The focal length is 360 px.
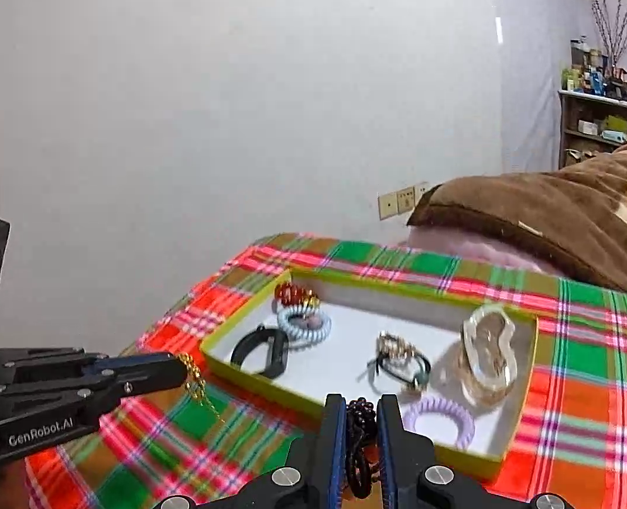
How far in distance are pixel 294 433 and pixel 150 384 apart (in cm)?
13.0

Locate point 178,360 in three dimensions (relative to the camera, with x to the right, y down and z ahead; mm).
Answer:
(-79, 58, 191)

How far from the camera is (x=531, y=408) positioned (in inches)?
8.70

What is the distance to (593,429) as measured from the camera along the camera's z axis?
183 millimetres

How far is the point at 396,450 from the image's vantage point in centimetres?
7.9

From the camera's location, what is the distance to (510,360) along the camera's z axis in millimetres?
227

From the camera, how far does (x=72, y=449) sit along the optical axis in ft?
0.870

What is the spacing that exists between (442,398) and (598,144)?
2.290m

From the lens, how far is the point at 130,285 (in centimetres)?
91.4

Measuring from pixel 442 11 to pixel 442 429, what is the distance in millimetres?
1479

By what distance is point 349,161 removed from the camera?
1171 mm

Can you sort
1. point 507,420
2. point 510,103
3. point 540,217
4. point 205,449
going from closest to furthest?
point 507,420 < point 205,449 < point 540,217 < point 510,103

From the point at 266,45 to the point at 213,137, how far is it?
30.4cm

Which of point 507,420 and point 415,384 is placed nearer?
point 507,420

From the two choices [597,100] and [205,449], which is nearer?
[205,449]

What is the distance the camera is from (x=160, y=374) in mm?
179

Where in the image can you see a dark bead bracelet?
(360, 438)

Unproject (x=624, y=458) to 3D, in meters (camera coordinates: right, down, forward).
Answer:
(0.219, 0.135, 0.151)
